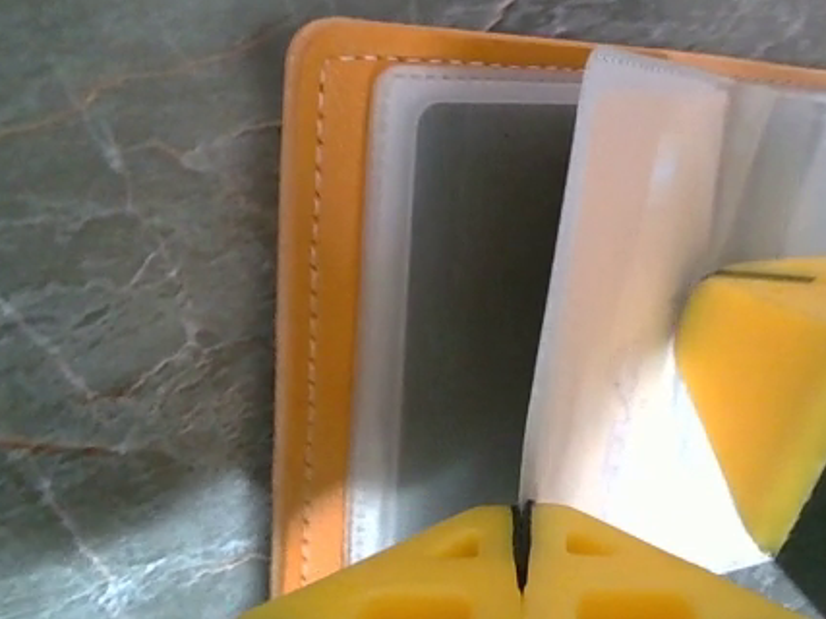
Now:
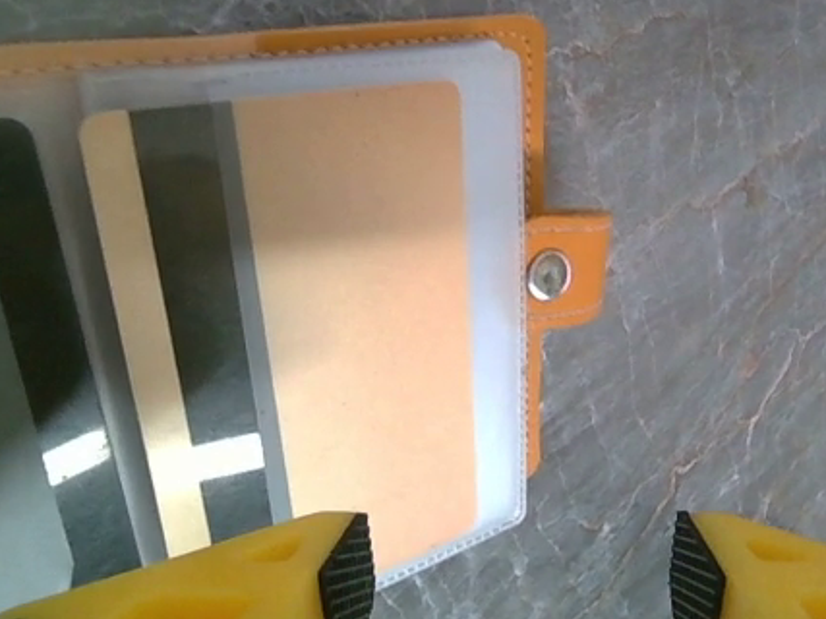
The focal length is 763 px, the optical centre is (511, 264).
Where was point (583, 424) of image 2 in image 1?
out of view
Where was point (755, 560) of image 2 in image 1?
on the gripper
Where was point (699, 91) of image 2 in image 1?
out of view
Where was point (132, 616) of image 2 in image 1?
on the gripper
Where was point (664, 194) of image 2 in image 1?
out of view
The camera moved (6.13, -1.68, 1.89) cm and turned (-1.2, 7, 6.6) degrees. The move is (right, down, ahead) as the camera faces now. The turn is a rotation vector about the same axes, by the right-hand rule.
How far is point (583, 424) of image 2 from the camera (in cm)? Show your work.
Same point in image 1: out of view, so can't triangulate
Depth ≈ 20.0 cm
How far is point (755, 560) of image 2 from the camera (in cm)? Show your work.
Same point in image 1: it moves with the camera, so can't triangulate
Depth ≈ 7.5 cm
